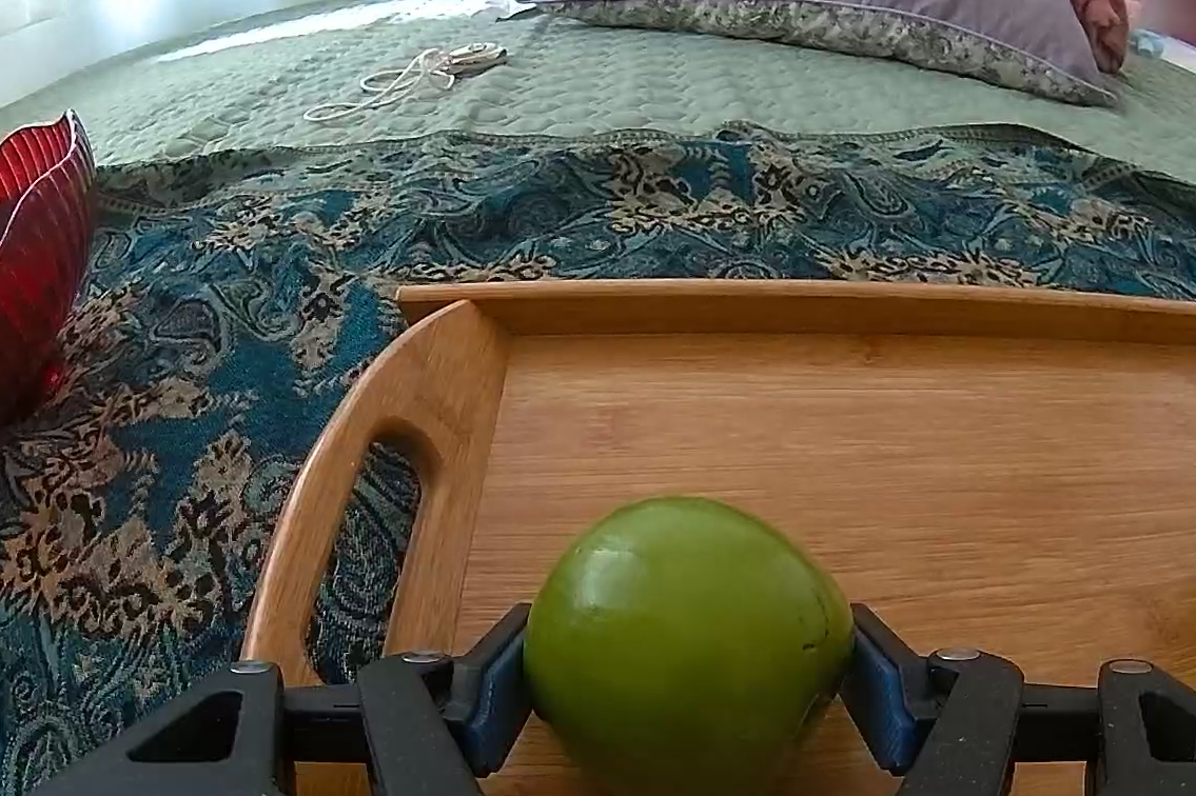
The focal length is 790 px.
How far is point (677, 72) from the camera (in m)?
0.645
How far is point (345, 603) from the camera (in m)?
0.163
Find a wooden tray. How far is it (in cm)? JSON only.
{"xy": [910, 439], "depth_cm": 23.2}
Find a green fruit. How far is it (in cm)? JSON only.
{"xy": [689, 655], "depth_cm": 10.8}
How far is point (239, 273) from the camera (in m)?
0.324
